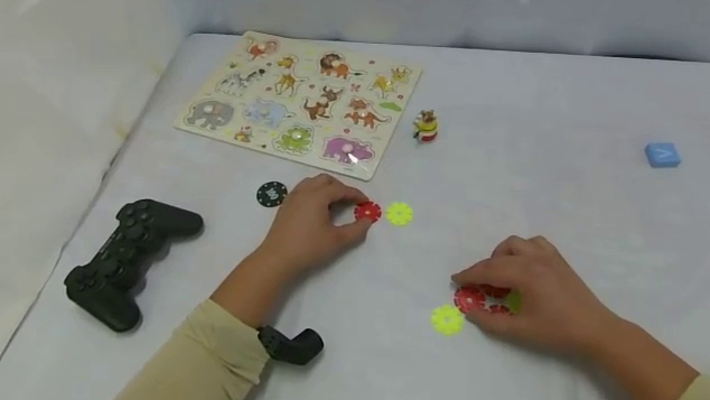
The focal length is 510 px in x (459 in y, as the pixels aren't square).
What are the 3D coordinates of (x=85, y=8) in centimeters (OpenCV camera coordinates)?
(-28.3, -22.1, 51.0)

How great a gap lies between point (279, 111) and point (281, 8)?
0.188 meters

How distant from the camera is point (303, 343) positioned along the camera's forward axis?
1.720 feet

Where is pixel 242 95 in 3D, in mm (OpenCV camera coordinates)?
(-163, -167, 726)

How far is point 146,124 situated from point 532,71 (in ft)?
1.840

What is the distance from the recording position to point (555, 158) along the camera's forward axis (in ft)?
2.075

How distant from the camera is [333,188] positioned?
0.582 m

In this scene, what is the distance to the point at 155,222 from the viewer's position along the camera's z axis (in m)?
0.588

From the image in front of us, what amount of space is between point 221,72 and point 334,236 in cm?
36.1

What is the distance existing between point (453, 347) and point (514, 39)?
47.8 cm

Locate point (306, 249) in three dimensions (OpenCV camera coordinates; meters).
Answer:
(-0.050, 0.054, 0.543)

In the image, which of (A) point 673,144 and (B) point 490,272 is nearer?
(B) point 490,272

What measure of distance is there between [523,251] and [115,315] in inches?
16.68

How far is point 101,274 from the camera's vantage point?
1.861ft

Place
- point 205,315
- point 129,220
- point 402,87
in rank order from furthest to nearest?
point 402,87, point 129,220, point 205,315

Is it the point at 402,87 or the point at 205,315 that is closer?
the point at 205,315

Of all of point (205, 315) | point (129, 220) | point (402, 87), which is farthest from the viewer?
point (402, 87)

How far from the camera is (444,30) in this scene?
729 millimetres

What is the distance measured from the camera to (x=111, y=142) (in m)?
0.672

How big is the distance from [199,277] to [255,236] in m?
0.079

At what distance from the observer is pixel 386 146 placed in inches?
26.11

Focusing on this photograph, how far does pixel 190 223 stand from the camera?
618mm

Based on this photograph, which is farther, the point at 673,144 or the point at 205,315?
the point at 673,144
